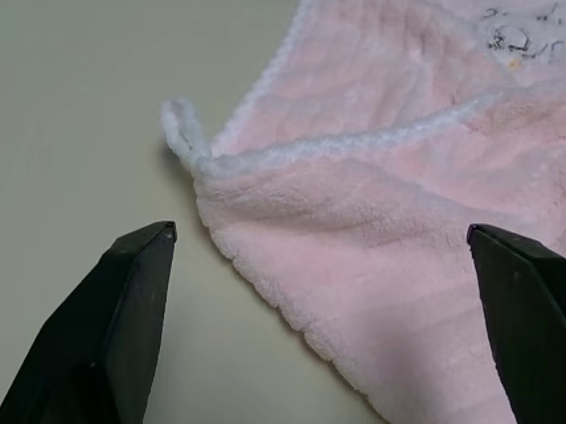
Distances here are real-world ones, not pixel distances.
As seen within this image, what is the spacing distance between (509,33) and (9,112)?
27.3cm

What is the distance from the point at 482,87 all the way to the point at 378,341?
0.486 ft

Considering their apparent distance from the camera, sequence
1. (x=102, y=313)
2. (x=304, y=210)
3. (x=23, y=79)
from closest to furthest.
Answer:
(x=102, y=313) → (x=304, y=210) → (x=23, y=79)

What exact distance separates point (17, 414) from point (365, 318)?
0.454ft

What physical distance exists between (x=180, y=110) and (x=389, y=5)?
148 mm

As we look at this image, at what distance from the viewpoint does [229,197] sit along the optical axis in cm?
20.6

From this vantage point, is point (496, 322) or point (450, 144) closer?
point (496, 322)

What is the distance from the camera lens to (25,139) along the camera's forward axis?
0.834 ft

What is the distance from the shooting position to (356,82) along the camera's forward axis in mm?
262

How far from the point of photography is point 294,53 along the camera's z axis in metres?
0.276

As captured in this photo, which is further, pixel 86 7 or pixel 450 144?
pixel 86 7

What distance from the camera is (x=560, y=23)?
0.952 feet

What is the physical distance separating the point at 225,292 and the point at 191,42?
160 mm

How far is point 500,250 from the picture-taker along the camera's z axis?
0.346ft

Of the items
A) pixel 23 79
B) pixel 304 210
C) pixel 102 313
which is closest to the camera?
pixel 102 313

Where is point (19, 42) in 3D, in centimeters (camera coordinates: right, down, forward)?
(-15.7, -10.1, 30.1)

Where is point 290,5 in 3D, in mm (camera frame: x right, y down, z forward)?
(4, -124, 309)

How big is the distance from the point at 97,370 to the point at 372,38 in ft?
0.819

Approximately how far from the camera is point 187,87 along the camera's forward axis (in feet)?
0.886

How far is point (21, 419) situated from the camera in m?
0.067

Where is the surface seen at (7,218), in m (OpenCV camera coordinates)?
(-0.121, 0.003, 0.227)

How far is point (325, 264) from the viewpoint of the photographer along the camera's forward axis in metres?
0.201

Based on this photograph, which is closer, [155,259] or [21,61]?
[155,259]
